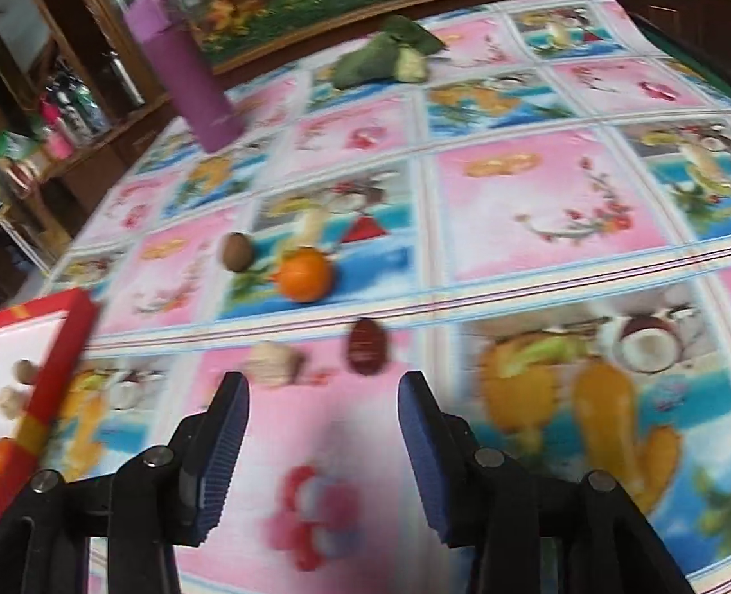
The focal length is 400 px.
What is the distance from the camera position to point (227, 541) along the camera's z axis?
13.7 centimetres

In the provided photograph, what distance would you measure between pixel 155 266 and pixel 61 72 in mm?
1822

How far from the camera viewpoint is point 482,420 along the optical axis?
0.146 meters

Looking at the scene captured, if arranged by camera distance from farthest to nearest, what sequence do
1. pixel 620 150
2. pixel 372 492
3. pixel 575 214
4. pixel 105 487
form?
pixel 620 150
pixel 575 214
pixel 372 492
pixel 105 487

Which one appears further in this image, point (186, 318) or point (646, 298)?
point (186, 318)

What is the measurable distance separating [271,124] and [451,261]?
0.349 m

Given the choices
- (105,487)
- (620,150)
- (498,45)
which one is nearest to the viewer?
(105,487)

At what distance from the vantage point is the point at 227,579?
12.5cm

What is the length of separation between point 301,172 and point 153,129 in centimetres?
135.5

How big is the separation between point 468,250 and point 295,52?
3.996 feet

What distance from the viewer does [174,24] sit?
32.9 cm

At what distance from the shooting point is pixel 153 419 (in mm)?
196

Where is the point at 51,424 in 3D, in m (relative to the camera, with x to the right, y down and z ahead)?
(-0.231, 0.100, 0.216)

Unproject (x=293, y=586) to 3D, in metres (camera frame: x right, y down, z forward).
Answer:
(-0.024, 0.110, 0.119)

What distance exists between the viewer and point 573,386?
14.1 centimetres

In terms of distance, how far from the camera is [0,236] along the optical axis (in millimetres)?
2548

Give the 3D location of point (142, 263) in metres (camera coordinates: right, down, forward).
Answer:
(-0.206, -0.030, 0.325)

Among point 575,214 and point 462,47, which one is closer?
point 575,214

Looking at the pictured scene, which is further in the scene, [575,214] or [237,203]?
[237,203]

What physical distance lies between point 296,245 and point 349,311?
0.077 metres

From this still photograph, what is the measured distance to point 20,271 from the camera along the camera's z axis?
271.7 centimetres

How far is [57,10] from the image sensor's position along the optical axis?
0.900 m

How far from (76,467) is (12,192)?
226.9 centimetres
